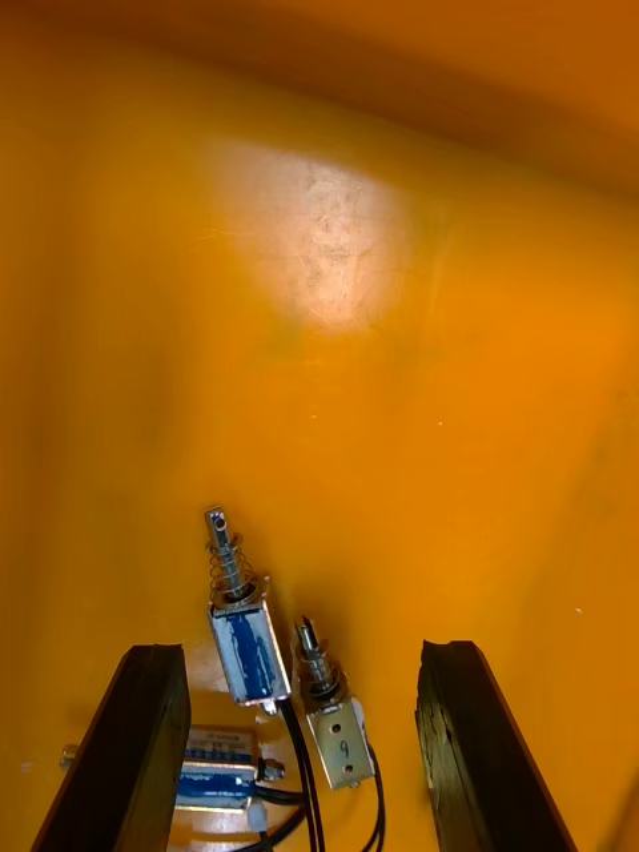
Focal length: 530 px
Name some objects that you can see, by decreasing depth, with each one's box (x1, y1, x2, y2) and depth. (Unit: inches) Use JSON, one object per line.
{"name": "silver metal solenoid", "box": [297, 618, 375, 789], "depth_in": 5.6}
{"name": "silver metal solenoid", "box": [205, 507, 290, 714], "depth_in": 5.1}

